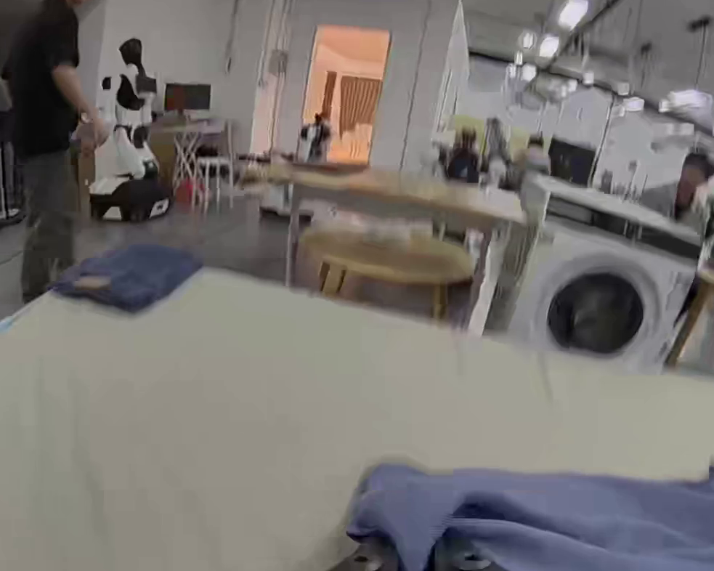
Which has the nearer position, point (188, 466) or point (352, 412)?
point (188, 466)

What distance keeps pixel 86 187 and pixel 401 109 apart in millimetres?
4223

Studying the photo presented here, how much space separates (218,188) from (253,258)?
75.23 inches

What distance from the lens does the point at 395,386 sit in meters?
0.603

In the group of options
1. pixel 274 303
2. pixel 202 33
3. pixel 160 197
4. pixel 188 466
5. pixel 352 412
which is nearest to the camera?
pixel 188 466

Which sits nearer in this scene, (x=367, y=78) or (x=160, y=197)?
(x=160, y=197)

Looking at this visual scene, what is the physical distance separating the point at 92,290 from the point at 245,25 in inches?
228.25

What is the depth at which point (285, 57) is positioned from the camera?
18.616ft

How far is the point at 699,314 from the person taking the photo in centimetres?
115.2

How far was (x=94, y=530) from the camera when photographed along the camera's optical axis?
306 mm

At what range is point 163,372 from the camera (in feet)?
1.817

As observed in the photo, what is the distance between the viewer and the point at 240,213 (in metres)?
3.804

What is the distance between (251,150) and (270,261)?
3592 millimetres

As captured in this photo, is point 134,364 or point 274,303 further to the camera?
point 274,303

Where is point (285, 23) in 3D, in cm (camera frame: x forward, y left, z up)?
(538.4, 112.7, 388.1)

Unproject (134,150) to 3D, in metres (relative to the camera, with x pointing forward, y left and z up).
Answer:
(3.092, 1.862, 1.176)

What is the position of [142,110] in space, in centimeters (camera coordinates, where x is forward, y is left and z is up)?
(309.8, 182.9, 152.8)

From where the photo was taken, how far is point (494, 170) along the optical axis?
8.243 feet

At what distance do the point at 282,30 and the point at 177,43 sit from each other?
1.578 m

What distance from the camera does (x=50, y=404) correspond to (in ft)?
1.472

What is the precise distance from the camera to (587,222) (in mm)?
1129

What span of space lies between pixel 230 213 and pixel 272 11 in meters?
3.411

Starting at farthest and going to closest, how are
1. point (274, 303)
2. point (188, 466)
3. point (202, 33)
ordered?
point (202, 33), point (274, 303), point (188, 466)
